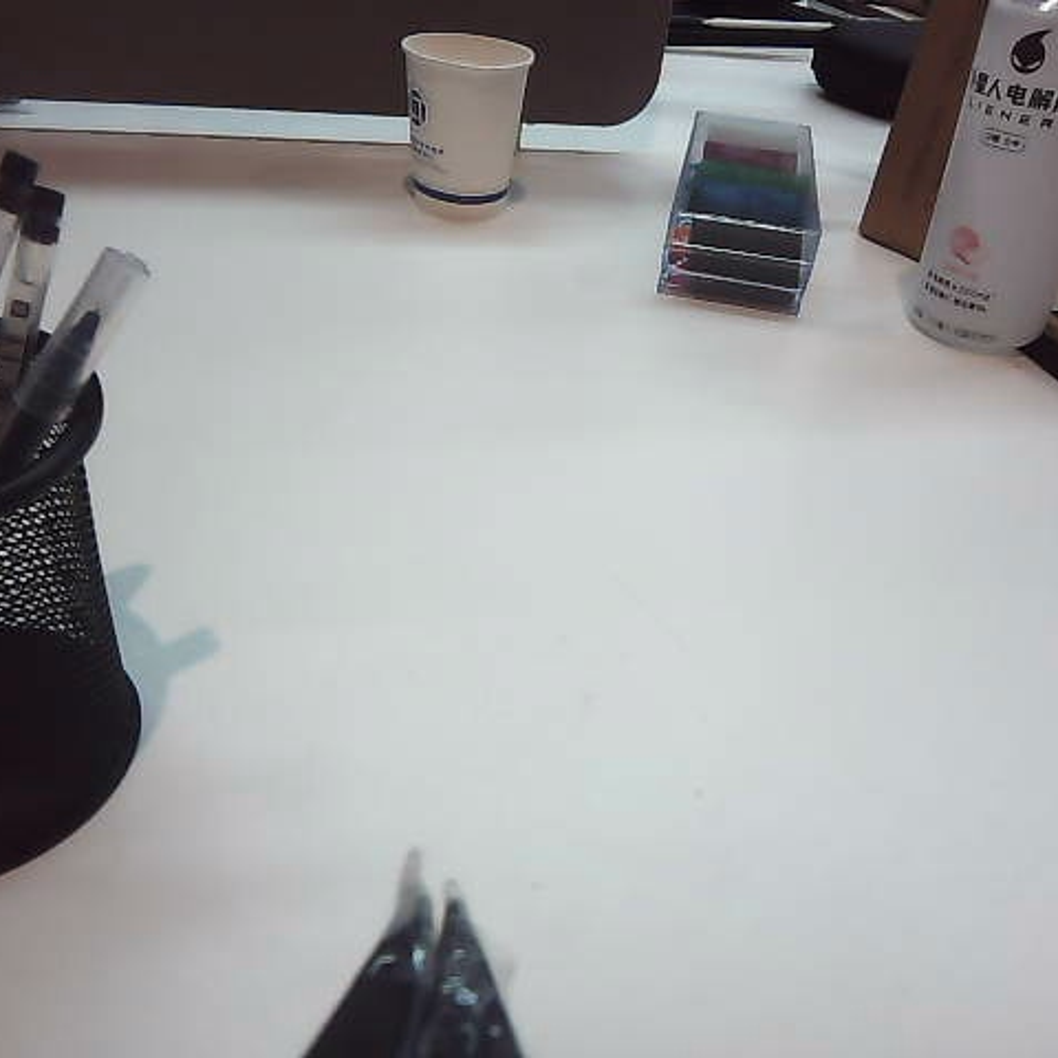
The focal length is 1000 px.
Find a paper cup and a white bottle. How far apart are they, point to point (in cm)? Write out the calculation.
Paper cup: at (466, 78), depth: about 52.7 cm
White bottle: at (1054, 60), depth: about 41.8 cm
Offset in the image plane: about 25.4 cm
Depth offset = 52.7 - 41.8 = 10.9 cm
Distance = sqrt(offset in the image plane^2 + depth offset^2) = sqrt(25.4^2 + 10.9^2) = 27.6 cm
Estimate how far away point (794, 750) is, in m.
0.278
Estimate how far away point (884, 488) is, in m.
0.391
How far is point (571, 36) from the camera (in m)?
0.652
